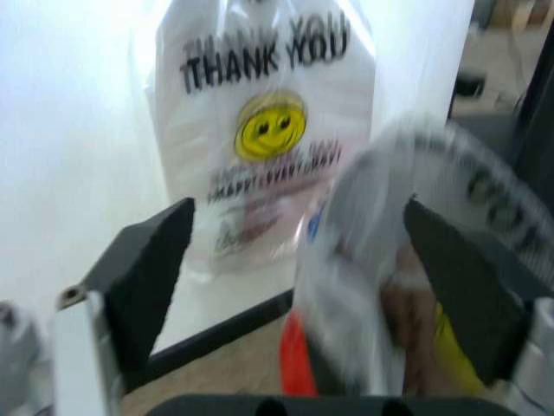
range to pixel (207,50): 37.3 cm
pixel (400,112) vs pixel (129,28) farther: pixel (400,112)
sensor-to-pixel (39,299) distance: 42.2 cm
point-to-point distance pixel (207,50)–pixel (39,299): 37.6 cm
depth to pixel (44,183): 37.1 cm
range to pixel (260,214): 47.6 cm
